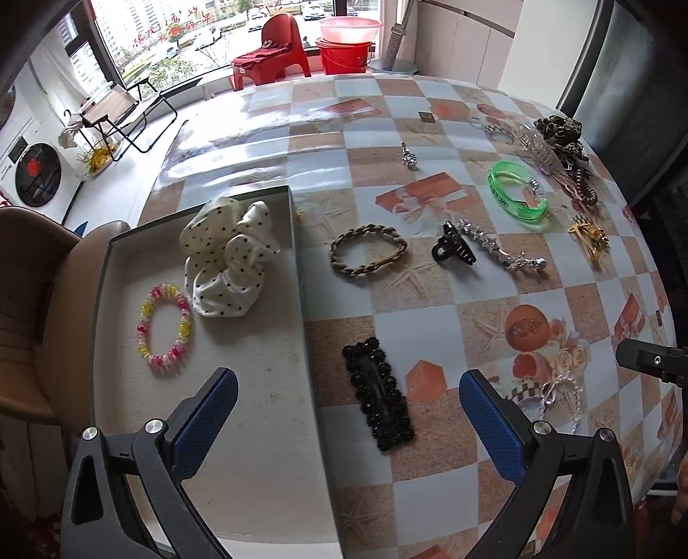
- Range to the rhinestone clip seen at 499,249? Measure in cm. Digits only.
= 21.1
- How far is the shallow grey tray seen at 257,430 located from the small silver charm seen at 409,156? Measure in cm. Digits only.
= 29.7
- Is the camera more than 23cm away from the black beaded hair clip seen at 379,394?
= No.
